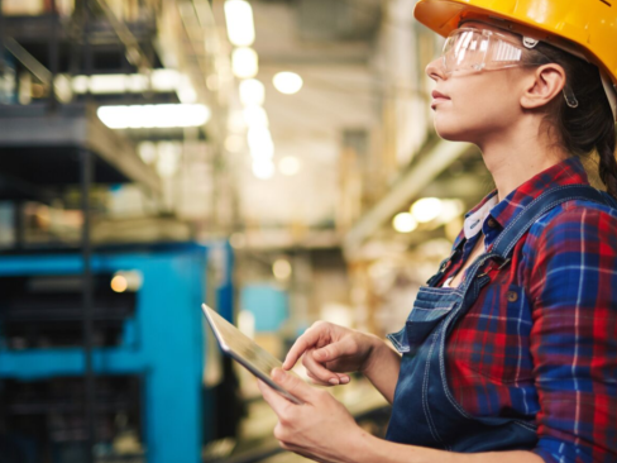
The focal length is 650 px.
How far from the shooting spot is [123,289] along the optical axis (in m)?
4.39

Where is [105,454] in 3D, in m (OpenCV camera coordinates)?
(-1.56, 1.72, 4.93)

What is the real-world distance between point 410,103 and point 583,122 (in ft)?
44.3

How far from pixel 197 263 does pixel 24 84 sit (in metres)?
3.90

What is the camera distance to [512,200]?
4.47 feet

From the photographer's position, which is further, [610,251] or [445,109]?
[445,109]

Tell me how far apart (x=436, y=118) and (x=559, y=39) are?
0.98 ft

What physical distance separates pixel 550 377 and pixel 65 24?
4719 mm

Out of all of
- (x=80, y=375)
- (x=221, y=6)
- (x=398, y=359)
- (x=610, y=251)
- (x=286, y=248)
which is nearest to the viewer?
(x=610, y=251)

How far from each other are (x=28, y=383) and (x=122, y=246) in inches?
52.7

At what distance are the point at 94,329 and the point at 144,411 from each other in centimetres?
57

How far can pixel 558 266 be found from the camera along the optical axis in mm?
1102

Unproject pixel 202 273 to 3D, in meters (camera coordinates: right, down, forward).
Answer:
(-0.65, 0.26, 3.95)

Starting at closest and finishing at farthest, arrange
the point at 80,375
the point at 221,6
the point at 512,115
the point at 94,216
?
1. the point at 512,115
2. the point at 80,375
3. the point at 94,216
4. the point at 221,6

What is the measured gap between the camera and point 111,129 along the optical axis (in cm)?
364

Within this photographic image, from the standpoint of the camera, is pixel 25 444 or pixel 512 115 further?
pixel 25 444

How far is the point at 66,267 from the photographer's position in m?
3.77

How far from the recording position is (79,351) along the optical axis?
12.1ft

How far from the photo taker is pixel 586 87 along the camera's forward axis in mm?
1444

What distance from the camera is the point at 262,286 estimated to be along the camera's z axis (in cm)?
1960

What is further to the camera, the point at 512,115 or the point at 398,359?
the point at 398,359

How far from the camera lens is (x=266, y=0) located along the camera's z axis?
21.0m

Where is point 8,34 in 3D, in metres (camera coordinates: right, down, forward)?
(-2.28, -1.49, 4.88)
